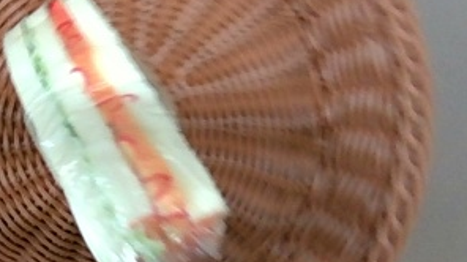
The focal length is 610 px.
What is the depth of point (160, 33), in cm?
31.7
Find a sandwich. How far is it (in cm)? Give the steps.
Pixel: (115, 144)
Opposite edges: (53, 174), (168, 105)
Span in pixels = √((168 - 53)² + (174 - 105)²) = 134 px
Real span ≈ 5.2 cm
Depth = focal length × real span / span in pixels = 610 × 5.2 / 134 = 23.7 cm
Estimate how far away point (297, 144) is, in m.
0.32
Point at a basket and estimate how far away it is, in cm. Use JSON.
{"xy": [292, 16], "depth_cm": 31.5}
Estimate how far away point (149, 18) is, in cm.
31.6
